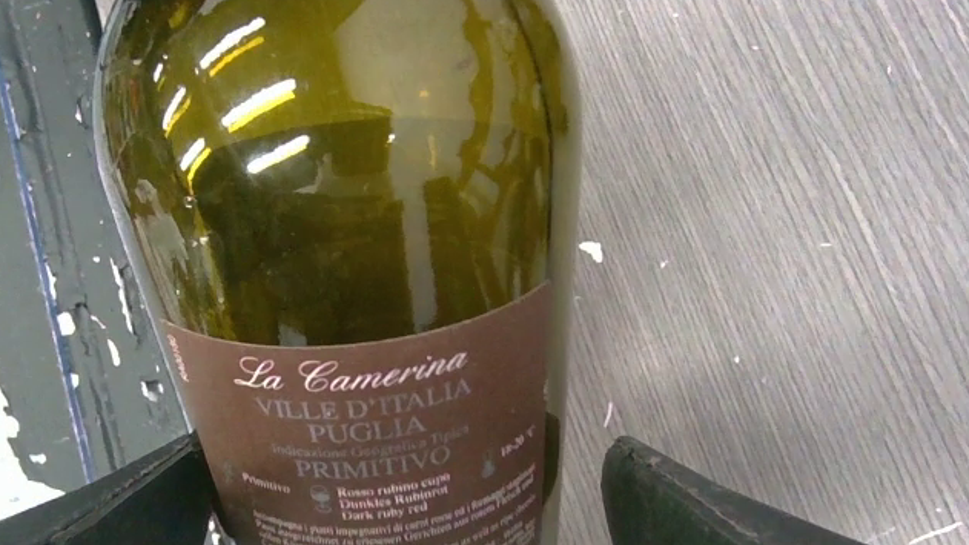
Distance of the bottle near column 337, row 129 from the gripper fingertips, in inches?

Approximately 3.4 in.

